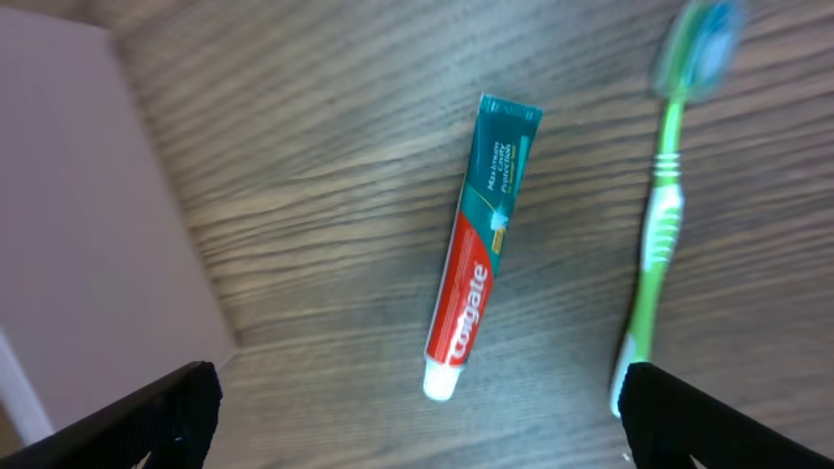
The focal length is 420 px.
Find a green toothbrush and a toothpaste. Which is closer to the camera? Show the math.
Green toothbrush: pixel (701, 41), depth: about 14.9 cm
Toothpaste: pixel (508, 119), depth: about 17.6 cm
Comparison: 14.9 < 17.6
Closer to the camera: green toothbrush
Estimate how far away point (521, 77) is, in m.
0.182
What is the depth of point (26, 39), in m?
0.171
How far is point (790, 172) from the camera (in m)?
0.172
